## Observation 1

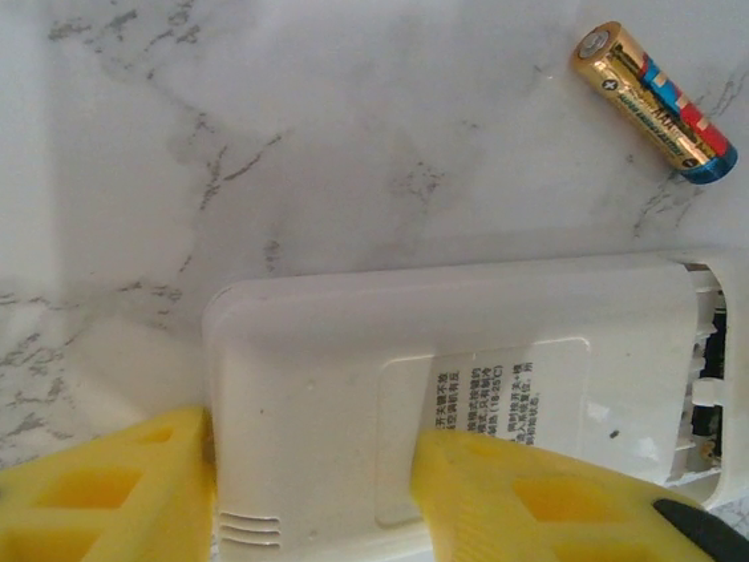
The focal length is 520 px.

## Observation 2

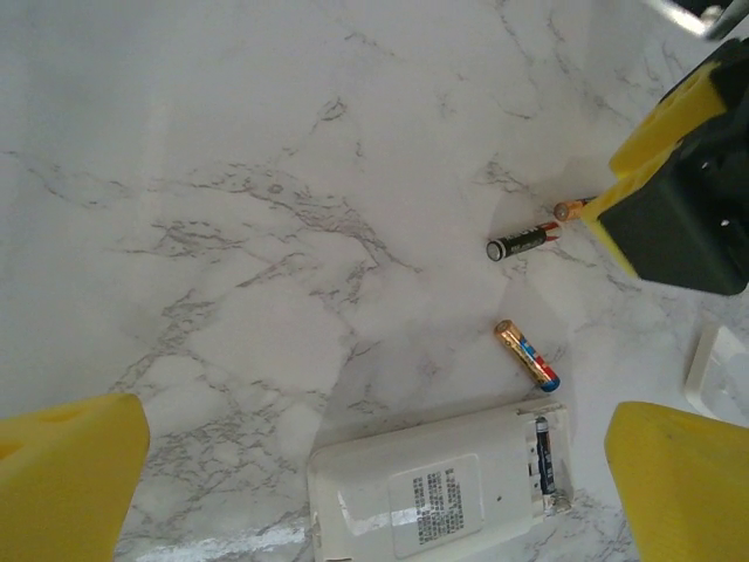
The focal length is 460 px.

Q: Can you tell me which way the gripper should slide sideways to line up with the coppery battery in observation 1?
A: right
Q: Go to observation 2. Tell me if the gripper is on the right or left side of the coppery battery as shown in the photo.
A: left
